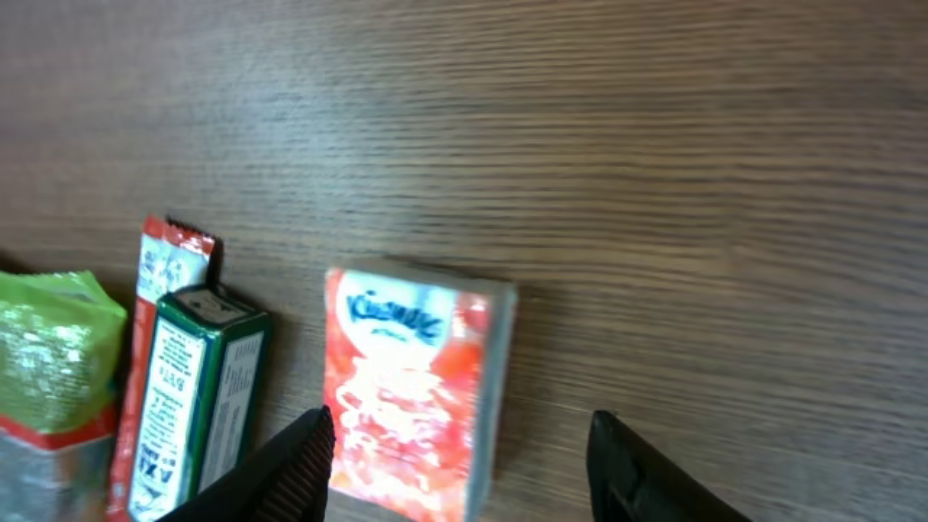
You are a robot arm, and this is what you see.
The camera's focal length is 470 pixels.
measured fingertip distance to the green box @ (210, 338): 0.106 metres
left or right from the jaws to the green packet @ (63, 319): left
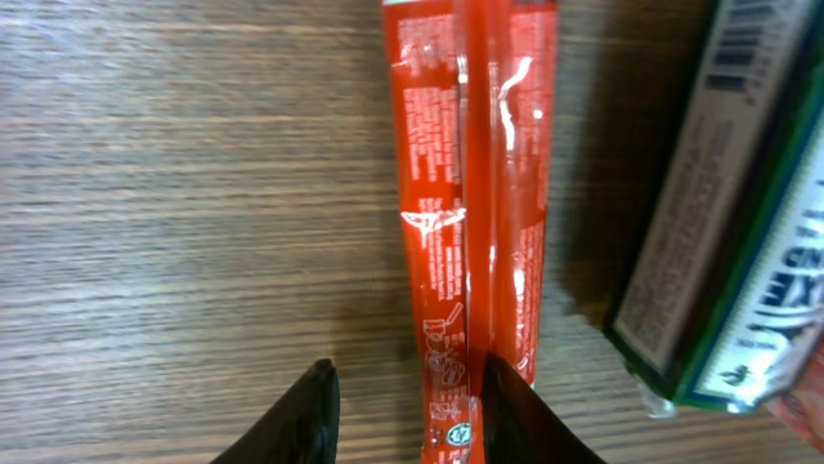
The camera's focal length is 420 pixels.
measured fingertip distance to the green packet @ (725, 226): 0.070 metres
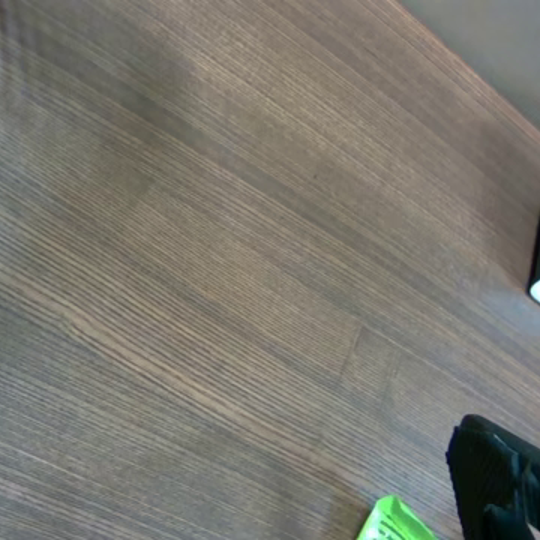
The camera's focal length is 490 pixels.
measured fingertip distance to the green packet: 0.227 metres
